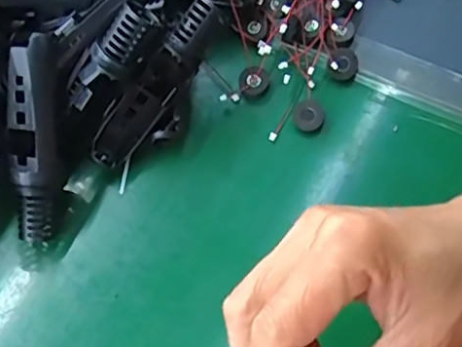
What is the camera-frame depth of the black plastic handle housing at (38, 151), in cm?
35.7
